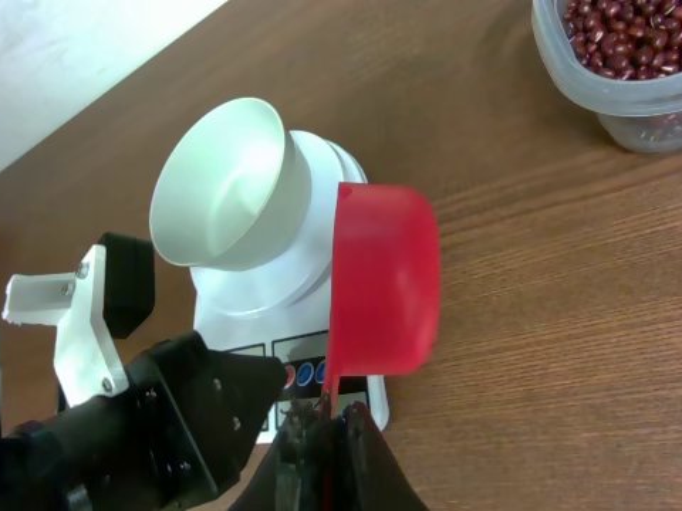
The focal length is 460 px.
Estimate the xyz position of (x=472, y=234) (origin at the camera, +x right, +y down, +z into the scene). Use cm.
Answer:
(7.9, -1.2, 27.9)

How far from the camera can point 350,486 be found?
67 millimetres

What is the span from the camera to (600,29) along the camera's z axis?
21.9cm

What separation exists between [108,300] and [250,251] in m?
0.092

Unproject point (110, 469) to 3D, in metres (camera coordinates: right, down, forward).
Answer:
(-0.086, 0.080, 0.170)

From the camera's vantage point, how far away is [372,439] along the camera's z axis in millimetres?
75

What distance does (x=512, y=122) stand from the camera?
29.2 cm

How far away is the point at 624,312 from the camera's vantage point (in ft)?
0.728

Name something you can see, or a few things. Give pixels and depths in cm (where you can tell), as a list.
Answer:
- scale (242, 295): 31.2 cm
- red scoop (381, 277)

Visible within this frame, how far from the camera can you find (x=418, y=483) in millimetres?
245

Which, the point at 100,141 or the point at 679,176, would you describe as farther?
the point at 100,141

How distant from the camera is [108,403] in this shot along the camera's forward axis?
0.190m

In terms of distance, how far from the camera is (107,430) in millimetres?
177

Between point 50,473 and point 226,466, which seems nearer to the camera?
point 50,473

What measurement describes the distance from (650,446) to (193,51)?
0.591 metres

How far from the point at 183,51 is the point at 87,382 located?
50.2 centimetres

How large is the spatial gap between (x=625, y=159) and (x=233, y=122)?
245 mm
